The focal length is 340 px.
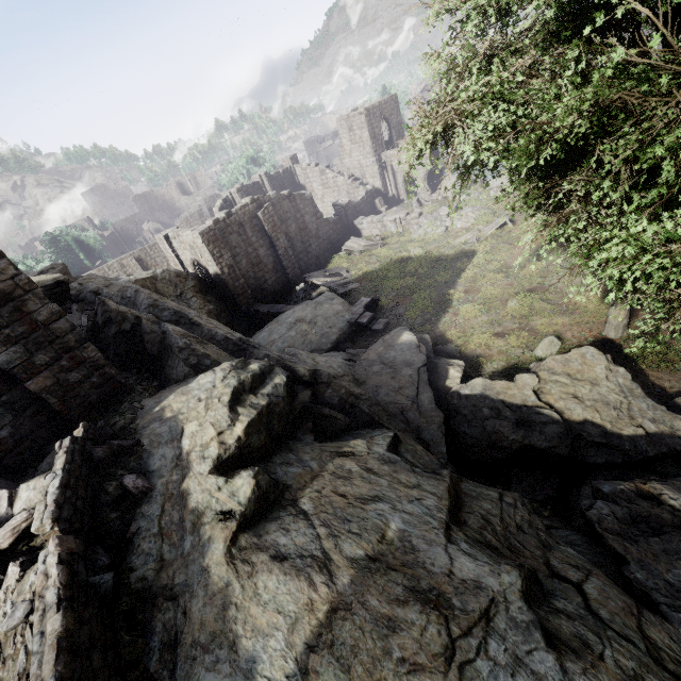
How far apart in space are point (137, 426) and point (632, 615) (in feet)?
26.3

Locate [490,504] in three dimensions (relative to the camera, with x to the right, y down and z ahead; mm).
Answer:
(2113, 2324, 4812)

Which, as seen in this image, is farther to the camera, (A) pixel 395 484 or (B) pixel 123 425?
(B) pixel 123 425

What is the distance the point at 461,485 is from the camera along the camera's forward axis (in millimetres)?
5273

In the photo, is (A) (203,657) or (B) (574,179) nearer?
(A) (203,657)

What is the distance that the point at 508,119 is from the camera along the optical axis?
6777mm

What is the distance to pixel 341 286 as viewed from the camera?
23.6m

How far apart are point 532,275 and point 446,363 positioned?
26.4 feet

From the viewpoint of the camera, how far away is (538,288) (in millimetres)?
15781

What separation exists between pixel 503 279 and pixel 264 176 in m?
27.8

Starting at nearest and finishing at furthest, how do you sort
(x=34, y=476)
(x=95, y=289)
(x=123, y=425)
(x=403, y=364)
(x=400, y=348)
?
(x=34, y=476) < (x=123, y=425) < (x=403, y=364) < (x=400, y=348) < (x=95, y=289)

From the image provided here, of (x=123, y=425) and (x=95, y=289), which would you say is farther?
(x=95, y=289)

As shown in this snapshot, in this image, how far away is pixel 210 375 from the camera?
7.73 metres

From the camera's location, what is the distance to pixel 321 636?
10.4 ft

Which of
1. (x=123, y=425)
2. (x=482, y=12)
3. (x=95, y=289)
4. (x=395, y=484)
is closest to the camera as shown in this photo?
(x=395, y=484)

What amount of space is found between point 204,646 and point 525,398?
28.3ft

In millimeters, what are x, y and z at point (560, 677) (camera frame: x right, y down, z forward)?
(1828, 2801, 2832)

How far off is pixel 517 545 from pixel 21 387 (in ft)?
29.7

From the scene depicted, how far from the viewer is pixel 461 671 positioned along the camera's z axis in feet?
9.12

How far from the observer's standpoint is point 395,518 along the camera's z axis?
14.1ft

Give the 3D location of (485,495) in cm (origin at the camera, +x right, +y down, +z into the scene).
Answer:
(216, 231, 507)

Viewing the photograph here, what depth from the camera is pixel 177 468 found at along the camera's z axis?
5660 millimetres

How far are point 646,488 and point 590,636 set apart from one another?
3.31m
